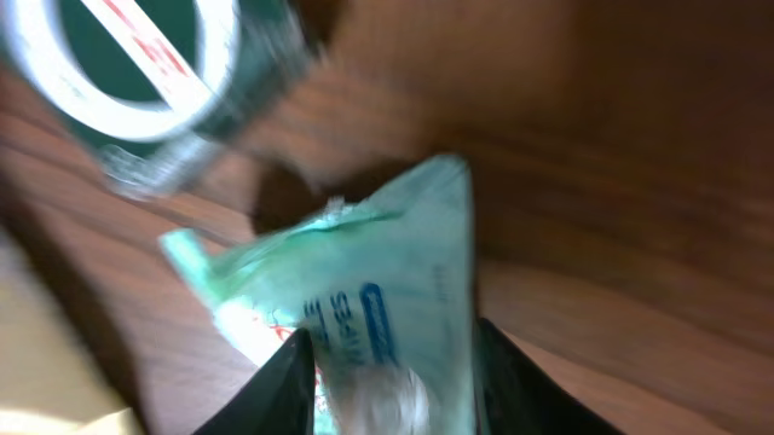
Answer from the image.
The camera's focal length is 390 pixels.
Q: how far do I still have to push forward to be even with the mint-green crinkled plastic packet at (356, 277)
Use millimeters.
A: 8
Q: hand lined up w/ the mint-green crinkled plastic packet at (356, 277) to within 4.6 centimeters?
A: Yes
